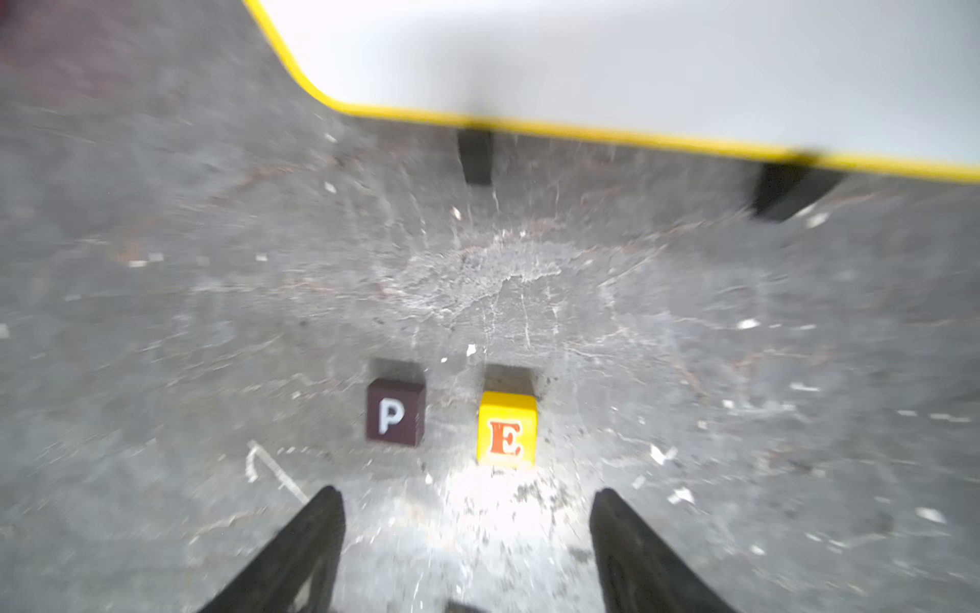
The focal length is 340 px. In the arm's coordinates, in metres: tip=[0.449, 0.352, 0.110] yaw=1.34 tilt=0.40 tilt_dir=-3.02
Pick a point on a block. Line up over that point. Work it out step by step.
Block: at (508, 411)
Going straight down, the gripper lands at: (498, 396)
Gap right in the picture ~ 0.006 m
Gap up in the picture ~ -0.005 m
Picture right, in the arm's axes = (cos(yaw), sin(yaw)) = (cos(1.34), sin(1.34)) = (0.229, 0.973)
Picture up, in the arm's axes = (-sin(yaw), cos(yaw)) = (-0.973, 0.229)
Move = gap right * picture right + gap up * picture up = 0.006 * (0.229, 0.973) + (-0.005) * (-0.973, 0.229) = (0.006, 0.005) m
New position = tip + move = (0.449, 0.352) + (0.006, 0.005) = (0.455, 0.357) m
Distance to move = sqrt(0.006**2 + 0.005**2) = 0.008 m
Lined up to begin with (within 0.02 m)? 0.008 < 0.02, so yes
